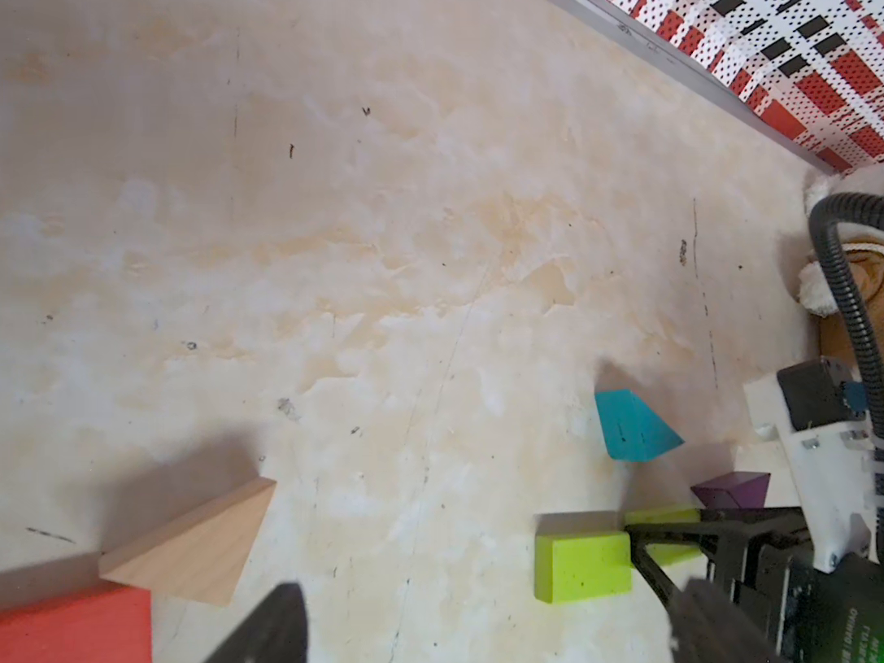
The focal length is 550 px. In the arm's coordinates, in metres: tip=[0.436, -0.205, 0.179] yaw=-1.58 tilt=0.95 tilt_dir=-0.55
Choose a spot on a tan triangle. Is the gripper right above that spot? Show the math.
Tan triangle: at (185, 560)
Spot straight below the gripper: (254, 540)
Gap right in the picture ≈ -0.029 m
Gap up in the picture ≈ -0.002 m
Picture right, in the arm's axes = (cos(yaw), sin(yaw)) = (cos(-1.58), sin(-1.58)) = (-0.009, -1.000)
Picture up, in the arm's axes = (-sin(yaw), cos(yaw)) = (1.000, -0.009)
Move = gap right × picture right + gap up × picture up = -0.029 × (-0.009, -1.000) + (-0.002) × (1.000, -0.009) = (-0.002, 0.029) m
New position = tip + move = (0.436, -0.205) + (-0.002, 0.029) = (0.434, -0.176) m
Distance to move = √((-0.002)² + 0.029²) = 0.029 m
Lined up (within 0.02 m)? 0.029 ≥ 0.02, so no
